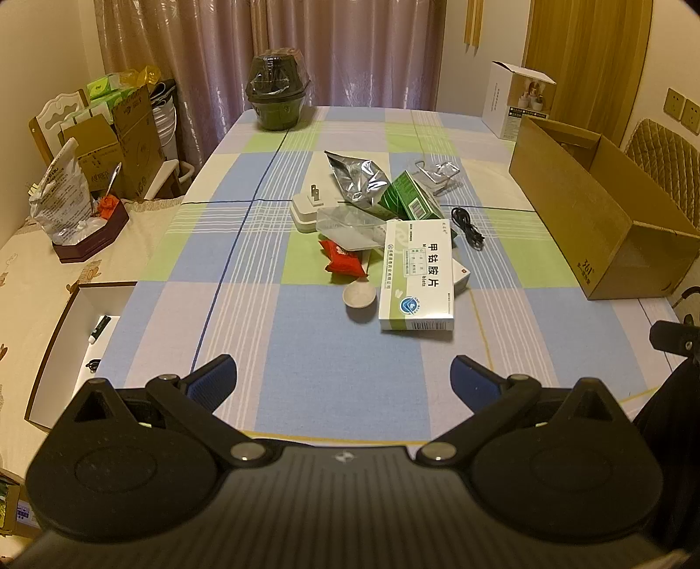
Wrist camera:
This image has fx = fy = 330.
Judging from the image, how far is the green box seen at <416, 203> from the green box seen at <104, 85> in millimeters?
1428

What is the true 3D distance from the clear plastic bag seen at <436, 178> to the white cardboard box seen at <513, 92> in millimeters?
383

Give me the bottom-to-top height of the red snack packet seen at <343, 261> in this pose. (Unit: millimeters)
24

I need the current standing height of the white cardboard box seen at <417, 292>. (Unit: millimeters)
60

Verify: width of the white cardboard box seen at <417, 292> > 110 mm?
No

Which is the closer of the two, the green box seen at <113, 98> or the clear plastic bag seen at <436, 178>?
clear plastic bag

